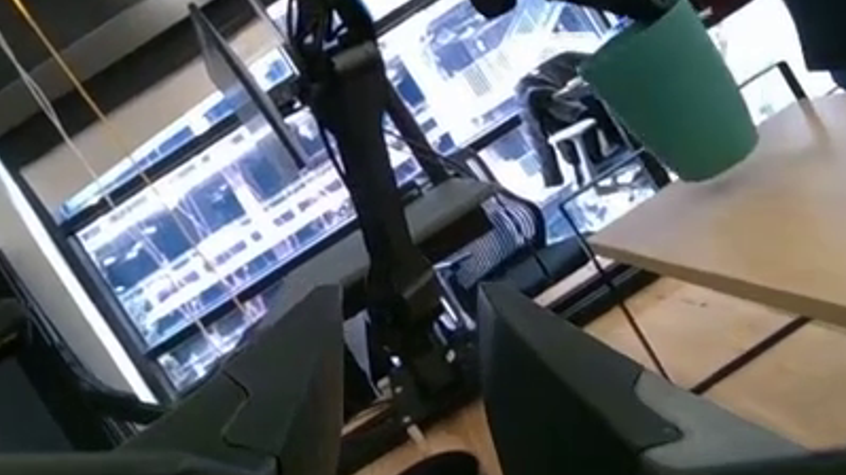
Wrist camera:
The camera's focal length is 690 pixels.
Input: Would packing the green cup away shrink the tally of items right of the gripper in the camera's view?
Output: yes
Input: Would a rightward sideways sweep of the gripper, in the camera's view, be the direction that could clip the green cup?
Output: yes
